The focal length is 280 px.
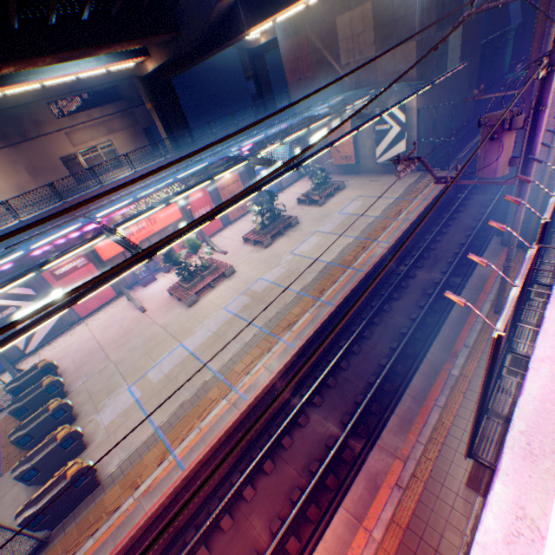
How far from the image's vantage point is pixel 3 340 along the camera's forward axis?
6418 millimetres

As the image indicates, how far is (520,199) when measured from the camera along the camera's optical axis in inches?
326

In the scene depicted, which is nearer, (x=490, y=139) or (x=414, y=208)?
(x=490, y=139)

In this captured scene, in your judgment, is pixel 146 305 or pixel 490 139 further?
pixel 146 305

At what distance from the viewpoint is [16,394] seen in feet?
46.2

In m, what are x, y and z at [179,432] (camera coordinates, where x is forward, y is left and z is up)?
(10.70, 3.80, -5.97)

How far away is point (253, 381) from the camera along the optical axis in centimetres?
1164

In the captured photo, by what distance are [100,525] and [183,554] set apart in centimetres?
288

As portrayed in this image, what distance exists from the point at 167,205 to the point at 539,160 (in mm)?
11878

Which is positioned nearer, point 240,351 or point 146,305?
point 240,351

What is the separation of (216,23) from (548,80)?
19.2 metres

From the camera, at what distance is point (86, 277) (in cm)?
1892

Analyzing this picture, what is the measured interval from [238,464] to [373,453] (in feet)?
17.1

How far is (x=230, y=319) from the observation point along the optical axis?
15.2m

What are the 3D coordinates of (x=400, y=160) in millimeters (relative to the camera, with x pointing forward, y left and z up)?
(9570, -4232, 4023)

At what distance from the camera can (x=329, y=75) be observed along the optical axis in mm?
24062

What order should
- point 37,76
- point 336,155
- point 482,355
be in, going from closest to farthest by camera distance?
point 482,355, point 37,76, point 336,155

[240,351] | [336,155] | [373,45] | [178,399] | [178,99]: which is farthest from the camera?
[178,99]

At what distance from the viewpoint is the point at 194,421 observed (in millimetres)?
10898

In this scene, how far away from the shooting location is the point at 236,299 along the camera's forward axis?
16.5 m

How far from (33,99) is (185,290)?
3062 centimetres

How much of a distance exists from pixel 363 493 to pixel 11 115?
43205 millimetres

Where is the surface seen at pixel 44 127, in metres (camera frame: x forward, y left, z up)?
(30.75, 25.80, 16.58)
